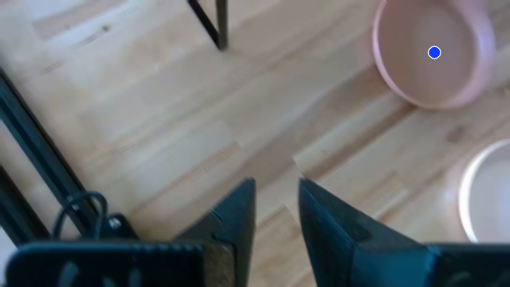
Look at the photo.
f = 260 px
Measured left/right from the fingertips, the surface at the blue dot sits 24.7 centimetres right.
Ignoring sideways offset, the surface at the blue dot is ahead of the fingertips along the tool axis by 29.9 centimetres.
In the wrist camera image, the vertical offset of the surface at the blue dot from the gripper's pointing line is 5.6 centimetres up.
